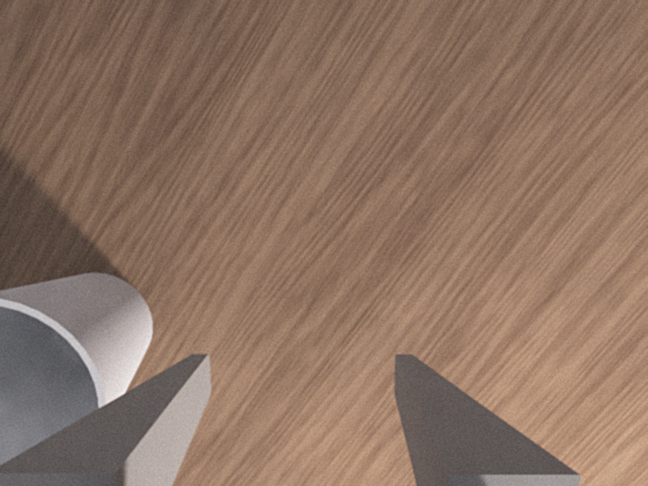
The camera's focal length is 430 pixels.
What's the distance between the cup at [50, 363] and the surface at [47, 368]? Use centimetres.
Roughly 0.3 centimetres.
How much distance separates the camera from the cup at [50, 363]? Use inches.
The cup at [50, 363] sits about 9.4 inches away.
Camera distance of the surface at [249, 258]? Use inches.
Looks like 9.5 inches.
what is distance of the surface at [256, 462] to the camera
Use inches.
10.5 inches.
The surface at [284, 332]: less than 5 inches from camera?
No
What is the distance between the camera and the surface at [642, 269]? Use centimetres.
It's 23.8 centimetres away.
